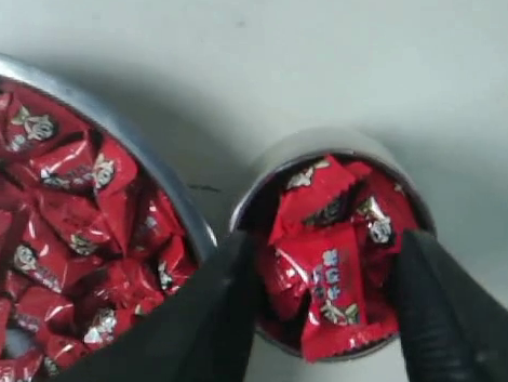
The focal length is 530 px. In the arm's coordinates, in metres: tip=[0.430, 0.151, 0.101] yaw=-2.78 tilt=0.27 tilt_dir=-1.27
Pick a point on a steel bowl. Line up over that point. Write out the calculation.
Steel bowl: pixel (263, 187)
Where the gripper would land: (326, 219)
Gap right in the picture ≈ -0.021 m
Gap up in the picture ≈ 0.007 m
Picture right, in the arm's axes = (cos(yaw), sin(yaw)) = (cos(-2.78), sin(-2.78)) = (-0.935, -0.354)
Picture up, in the arm's axes = (-sin(yaw), cos(yaw)) = (0.354, -0.935)
Move = gap right × picture right + gap up × picture up = -0.021 × (-0.935, -0.354) + 0.007 × (0.354, -0.935) = (0.022, 0.001) m
New position = tip + move = (0.430, 0.151) + (0.022, 0.001) = (0.452, 0.152) m
Length of the move = √(0.022² + 0.001²) = 0.022 m
Lined up to begin with (within 0.02 m)? 0.022 ≥ 0.02, so no
